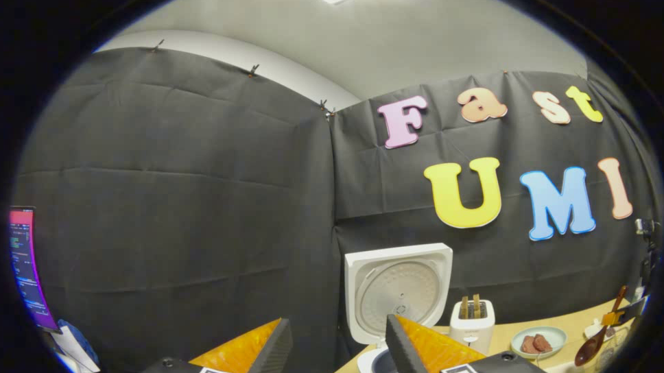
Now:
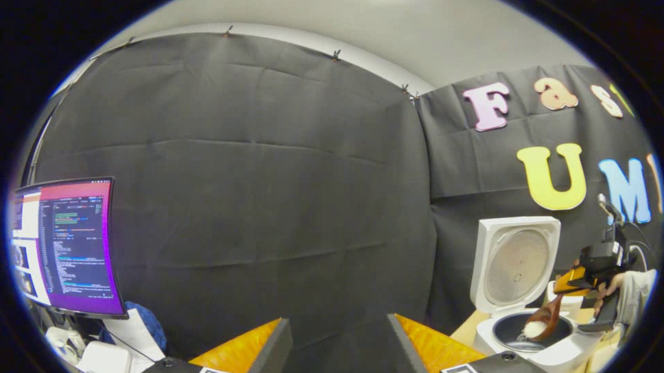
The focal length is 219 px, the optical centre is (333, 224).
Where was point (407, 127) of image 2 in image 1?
[314, 146]
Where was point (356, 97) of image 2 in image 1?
[261, 117]
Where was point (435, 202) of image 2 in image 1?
[339, 223]
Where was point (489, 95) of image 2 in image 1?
[404, 110]
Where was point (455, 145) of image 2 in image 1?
[362, 164]
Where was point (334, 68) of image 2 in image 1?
[246, 85]
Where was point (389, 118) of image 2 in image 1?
[296, 138]
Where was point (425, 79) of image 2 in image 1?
[352, 93]
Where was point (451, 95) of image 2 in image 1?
[366, 111]
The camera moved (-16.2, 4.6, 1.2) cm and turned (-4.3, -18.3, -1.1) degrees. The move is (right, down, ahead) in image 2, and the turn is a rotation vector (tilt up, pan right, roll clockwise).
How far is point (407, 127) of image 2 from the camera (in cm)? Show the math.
In image 1: (314, 146)
Lens distortion: too large to triangulate
Depth by eye ≈ 114.6 cm
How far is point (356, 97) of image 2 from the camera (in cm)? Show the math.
In image 1: (261, 117)
Lens distortion: too large to triangulate
Depth by eye ≈ 93.0 cm
